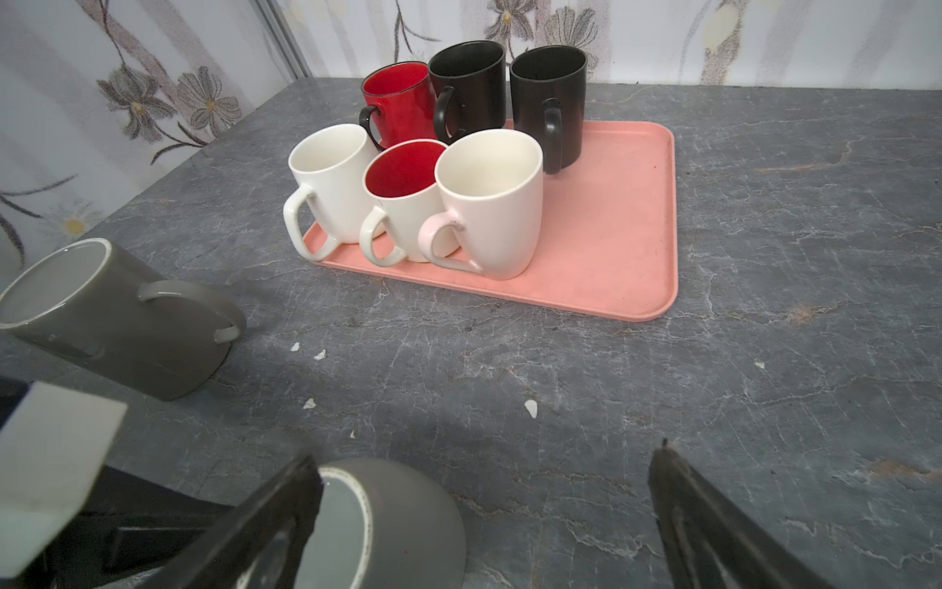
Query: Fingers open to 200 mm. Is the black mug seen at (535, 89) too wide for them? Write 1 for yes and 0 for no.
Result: 0
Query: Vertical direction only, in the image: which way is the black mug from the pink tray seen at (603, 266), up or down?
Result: Up
